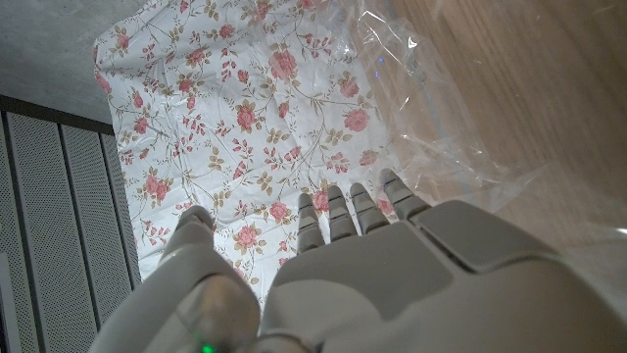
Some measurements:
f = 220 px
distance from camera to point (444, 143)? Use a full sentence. From the lens, point (444, 143) is about 0.277 m away.
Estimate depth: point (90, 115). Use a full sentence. Looking through the camera, point (90, 115) is about 1.384 m away.
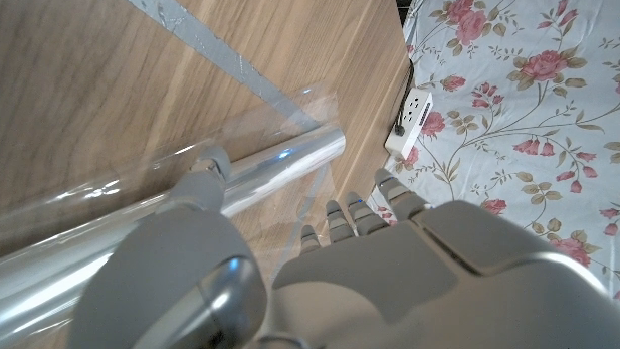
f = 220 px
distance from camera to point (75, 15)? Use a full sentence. From the lens, point (75, 15) is about 0.124 m away.
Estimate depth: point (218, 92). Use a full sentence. Looking through the camera, point (218, 92) is about 0.197 m away.
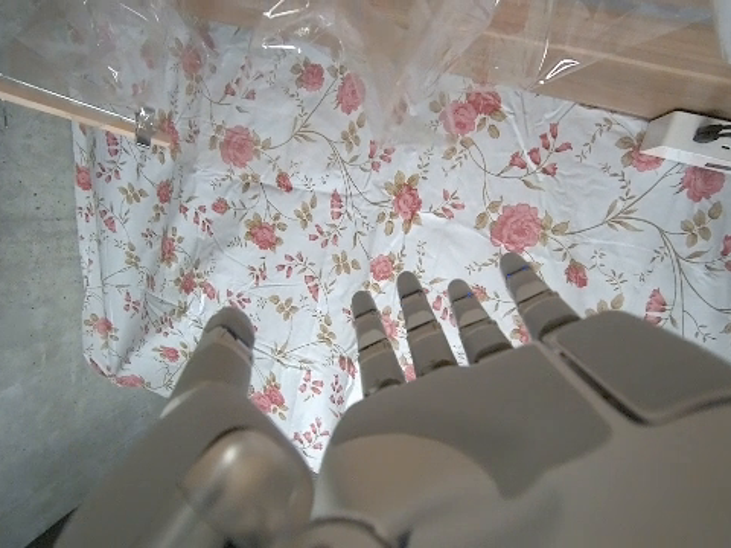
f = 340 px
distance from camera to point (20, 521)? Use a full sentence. From the lens, point (20, 521) is about 1.168 m away.
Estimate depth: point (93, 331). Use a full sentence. Looking through the camera, point (93, 331) is about 1.049 m away.
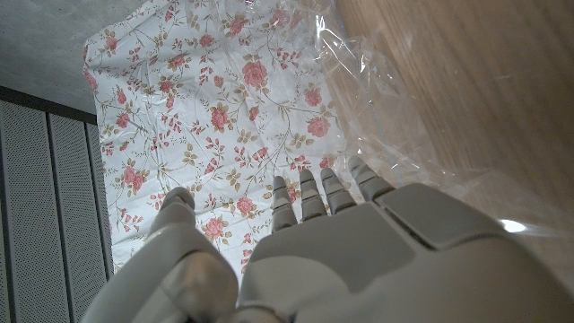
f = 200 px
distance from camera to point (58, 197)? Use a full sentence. From the lens, point (58, 197) is about 1.168 m away.
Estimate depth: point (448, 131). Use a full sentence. Looking through the camera, point (448, 131) is about 0.152 m away.
